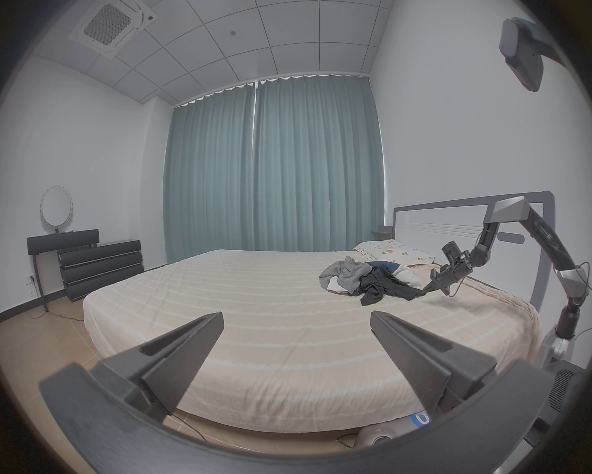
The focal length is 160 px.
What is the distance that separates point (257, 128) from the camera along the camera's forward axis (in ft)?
6.225

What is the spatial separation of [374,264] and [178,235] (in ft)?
8.712

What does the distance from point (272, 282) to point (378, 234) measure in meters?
1.513

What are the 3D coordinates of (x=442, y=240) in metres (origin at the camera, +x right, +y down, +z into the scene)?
(0.978, 0.025, 0.829)

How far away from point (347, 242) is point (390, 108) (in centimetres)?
169.9

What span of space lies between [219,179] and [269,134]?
35.86 inches

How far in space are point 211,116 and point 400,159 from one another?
267.6cm

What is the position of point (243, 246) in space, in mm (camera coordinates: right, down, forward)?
(-682, 131, 2064)

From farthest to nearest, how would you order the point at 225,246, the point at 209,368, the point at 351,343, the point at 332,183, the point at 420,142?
the point at 225,246, the point at 332,183, the point at 420,142, the point at 351,343, the point at 209,368

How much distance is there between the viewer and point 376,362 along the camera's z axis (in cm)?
29.1

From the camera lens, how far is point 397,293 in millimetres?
592

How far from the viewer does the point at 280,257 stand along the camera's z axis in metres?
1.410

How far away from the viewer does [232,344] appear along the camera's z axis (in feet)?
1.207

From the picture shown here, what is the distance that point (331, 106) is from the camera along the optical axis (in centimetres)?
176.1

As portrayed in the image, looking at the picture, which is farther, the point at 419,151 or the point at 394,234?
the point at 394,234

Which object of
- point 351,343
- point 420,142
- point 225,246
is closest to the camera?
point 351,343

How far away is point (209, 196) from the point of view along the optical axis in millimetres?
2070

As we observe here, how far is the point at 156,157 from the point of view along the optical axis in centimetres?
193.6

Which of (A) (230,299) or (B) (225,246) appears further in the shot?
(B) (225,246)

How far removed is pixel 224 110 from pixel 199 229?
6.078ft

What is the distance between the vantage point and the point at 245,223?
80.11 inches

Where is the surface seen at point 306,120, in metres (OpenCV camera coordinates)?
(0.151, -1.519, 1.821)
